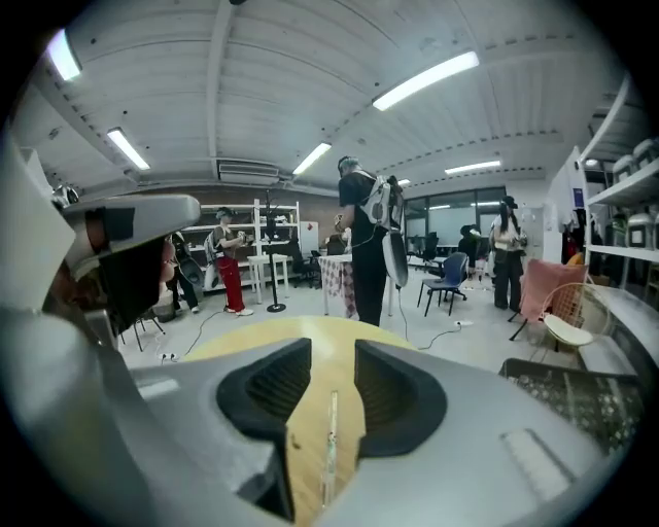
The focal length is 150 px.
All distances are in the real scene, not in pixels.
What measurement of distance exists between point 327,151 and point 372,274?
2.992 meters

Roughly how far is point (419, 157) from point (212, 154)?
427.1cm

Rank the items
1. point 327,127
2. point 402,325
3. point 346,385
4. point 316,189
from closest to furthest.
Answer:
1. point 346,385
2. point 402,325
3. point 327,127
4. point 316,189

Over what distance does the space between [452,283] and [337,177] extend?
156.27 inches

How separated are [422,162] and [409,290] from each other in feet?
9.594

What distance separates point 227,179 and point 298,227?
6.705 ft

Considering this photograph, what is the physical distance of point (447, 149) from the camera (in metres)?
2.339

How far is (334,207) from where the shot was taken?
5.000m

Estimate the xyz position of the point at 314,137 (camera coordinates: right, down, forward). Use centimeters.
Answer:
(-28.5, -224.2, 227.4)

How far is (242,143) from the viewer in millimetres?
2128

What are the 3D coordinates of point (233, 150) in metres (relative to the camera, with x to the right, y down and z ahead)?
(-1.852, -2.170, 2.270)

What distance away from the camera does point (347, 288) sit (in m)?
1.468

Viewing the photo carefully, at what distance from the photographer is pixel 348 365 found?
0.296 m

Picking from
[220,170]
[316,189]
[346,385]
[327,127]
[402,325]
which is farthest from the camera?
[316,189]

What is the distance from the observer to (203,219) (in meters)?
2.892

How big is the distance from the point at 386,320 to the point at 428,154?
358.0 cm

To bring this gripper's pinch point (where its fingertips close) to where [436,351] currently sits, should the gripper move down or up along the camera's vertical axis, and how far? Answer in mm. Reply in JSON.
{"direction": "down", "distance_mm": 719}

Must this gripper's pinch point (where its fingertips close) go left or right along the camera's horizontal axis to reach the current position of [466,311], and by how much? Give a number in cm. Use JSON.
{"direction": "right", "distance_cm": 187.7}

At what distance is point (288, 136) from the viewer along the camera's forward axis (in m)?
2.170

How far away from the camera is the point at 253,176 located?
9.779 ft

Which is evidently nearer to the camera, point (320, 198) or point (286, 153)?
point (286, 153)

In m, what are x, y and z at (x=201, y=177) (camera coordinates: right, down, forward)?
(-3.185, -2.152, 2.864)

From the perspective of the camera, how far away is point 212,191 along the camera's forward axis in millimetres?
3003

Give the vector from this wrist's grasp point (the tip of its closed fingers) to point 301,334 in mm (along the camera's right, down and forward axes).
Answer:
(-78, 145, 312)

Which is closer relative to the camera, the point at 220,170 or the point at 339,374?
the point at 339,374

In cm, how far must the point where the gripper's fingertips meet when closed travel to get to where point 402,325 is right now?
186.1

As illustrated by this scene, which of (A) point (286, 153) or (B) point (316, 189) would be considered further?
(B) point (316, 189)
